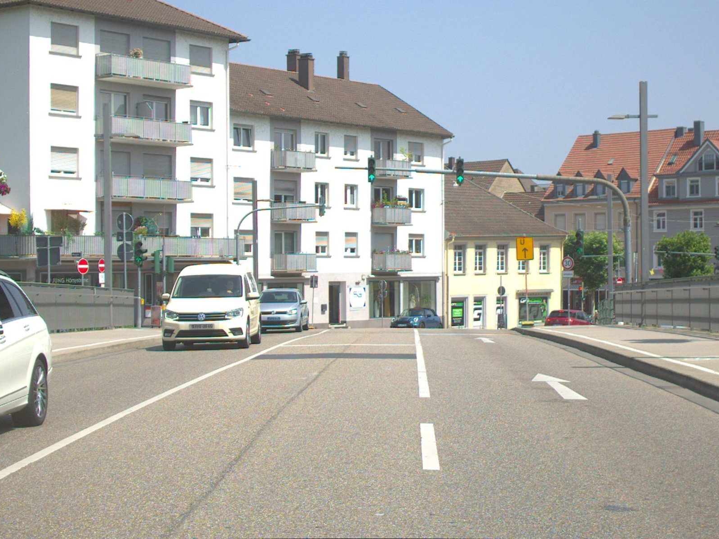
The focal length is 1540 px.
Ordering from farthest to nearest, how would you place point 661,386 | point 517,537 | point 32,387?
point 661,386
point 32,387
point 517,537

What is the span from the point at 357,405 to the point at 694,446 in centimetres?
439

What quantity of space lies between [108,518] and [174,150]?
68.1m

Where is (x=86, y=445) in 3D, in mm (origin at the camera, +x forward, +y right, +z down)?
(12421, -2208, 1412)

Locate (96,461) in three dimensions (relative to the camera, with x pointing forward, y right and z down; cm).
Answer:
(1146, -196, 142)

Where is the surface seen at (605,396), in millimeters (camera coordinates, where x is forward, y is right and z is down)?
(17486, 2793, 1437)

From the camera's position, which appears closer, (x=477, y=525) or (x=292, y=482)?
(x=477, y=525)

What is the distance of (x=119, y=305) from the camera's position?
4731 centimetres

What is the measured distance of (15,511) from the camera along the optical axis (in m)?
9.11

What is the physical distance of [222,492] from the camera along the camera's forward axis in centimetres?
974

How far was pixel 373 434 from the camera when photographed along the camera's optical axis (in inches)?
513

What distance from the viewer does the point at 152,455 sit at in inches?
461

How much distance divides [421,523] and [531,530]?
0.63 m

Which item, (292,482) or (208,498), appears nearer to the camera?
(208,498)

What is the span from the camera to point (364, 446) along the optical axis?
12206mm

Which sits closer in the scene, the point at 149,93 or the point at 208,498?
the point at 208,498

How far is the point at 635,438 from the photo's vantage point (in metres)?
13.2

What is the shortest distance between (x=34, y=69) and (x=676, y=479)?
205 feet

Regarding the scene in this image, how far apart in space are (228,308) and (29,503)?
22.2m

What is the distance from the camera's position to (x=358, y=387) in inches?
730

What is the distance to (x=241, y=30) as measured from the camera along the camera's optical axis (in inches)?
3121

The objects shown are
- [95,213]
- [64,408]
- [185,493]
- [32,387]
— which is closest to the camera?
[185,493]

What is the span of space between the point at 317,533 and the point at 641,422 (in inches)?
267
